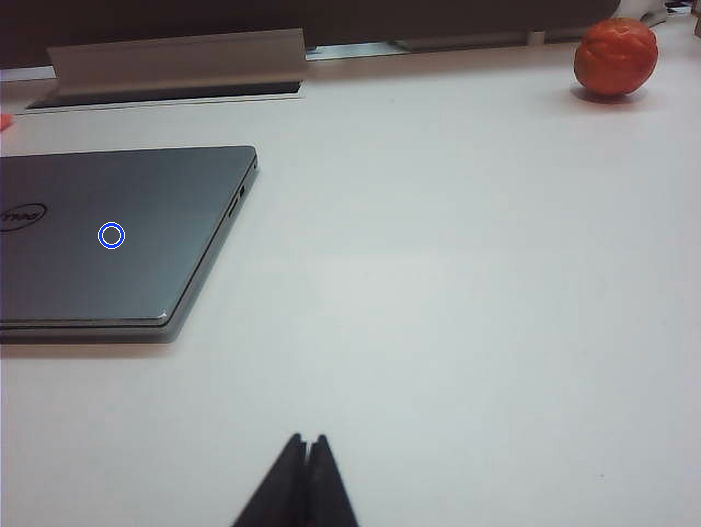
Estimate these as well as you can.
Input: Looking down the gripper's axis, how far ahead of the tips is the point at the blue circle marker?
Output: Around 24.8 cm.
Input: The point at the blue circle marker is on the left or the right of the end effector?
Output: Left.
